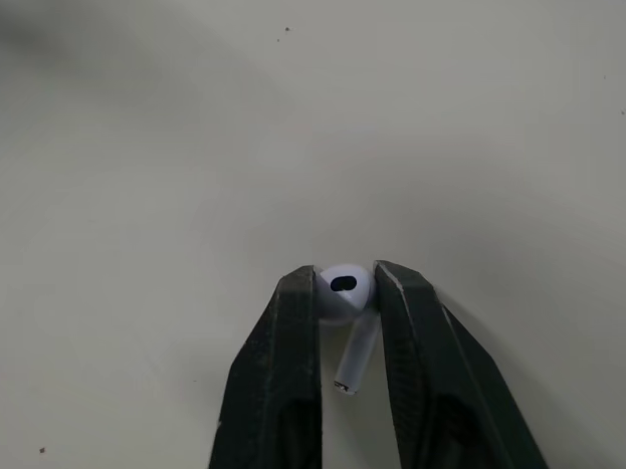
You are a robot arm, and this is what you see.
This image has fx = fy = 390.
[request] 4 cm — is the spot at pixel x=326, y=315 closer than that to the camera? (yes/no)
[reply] no
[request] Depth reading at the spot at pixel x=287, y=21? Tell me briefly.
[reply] Roughly 15.0 cm from the viewpoint.
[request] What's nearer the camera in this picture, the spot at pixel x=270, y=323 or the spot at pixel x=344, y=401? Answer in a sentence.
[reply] The spot at pixel x=270, y=323 sits closer.
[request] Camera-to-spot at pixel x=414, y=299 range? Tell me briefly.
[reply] Looks like 7.5 cm.
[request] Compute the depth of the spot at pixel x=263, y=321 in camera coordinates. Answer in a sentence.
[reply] It's about 7.4 cm away.
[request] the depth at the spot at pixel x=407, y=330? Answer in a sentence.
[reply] It's 7.1 cm away.
